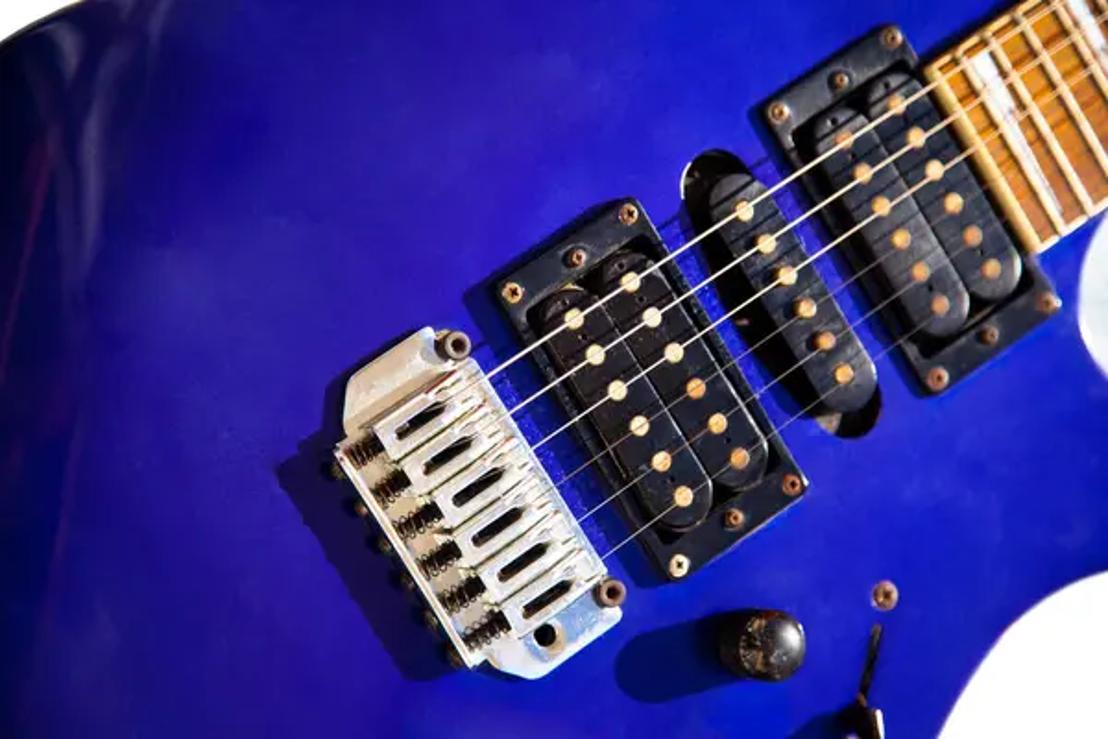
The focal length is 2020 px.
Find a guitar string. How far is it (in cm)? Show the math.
Location: (818, 255)
Opposite edges: (536, 444), (1090, 67)
Size in pixels = sqrt((1090 - 536)^2 + (444 - 67)^2) = 670 px
Physical size ≈ 17.2 cm
Depth = focal length * physical size / size in pixels = 2020 * 17.2 / 670 = 51.9 cm
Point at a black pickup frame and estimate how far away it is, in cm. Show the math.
Location: (586, 263)
Opposite edges: (560, 233), (734, 544)
Size in pixels = sqrt((734 - 560)^2 + (544 - 233)^2) = 356 px
Physical size ≈ 8.8 cm
Depth = focal length * physical size / size in pixels = 2020 * 8.8 / 356 = 49.9 cm
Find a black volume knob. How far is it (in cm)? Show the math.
Location: (761, 643)
Opposite edges: (721, 638), (804, 651)
Size in pixels = sqrt((804 - 721)^2 + (651 - 638)^2) = 84 px
Physical size ≈ 2.1 cm
Depth = focal length * physical size / size in pixels = 2020 * 2.1 / 84 = 50.5 cm
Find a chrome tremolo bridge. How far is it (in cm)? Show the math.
Location: (471, 510)
Opposite edges: (379, 359), (564, 658)
Size in pixels = sqrt((564 - 379)^2 + (658 - 359)^2) = 352 px
Physical size ≈ 8.5 cm
Depth = focal length * physical size / size in pixels = 2020 * 8.5 / 352 = 48.8 cm
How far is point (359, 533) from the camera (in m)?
0.491
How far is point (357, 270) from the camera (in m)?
0.491
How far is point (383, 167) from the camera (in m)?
0.493
